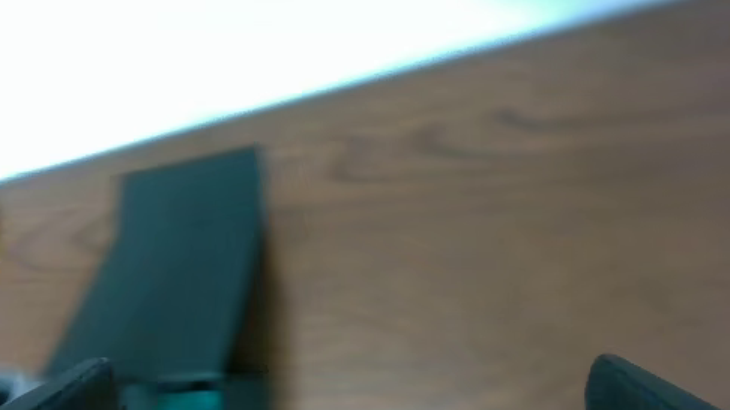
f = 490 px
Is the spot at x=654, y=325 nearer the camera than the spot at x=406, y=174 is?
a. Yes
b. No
a. Yes
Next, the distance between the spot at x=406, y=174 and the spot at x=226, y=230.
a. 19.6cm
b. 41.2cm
a. 19.6cm
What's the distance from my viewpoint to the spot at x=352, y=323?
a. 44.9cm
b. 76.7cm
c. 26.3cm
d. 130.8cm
a. 44.9cm
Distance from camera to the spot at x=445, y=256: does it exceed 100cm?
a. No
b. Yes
a. No
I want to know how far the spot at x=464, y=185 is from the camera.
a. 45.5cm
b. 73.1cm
a. 45.5cm
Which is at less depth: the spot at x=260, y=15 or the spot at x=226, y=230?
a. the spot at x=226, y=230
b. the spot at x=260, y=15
b. the spot at x=260, y=15
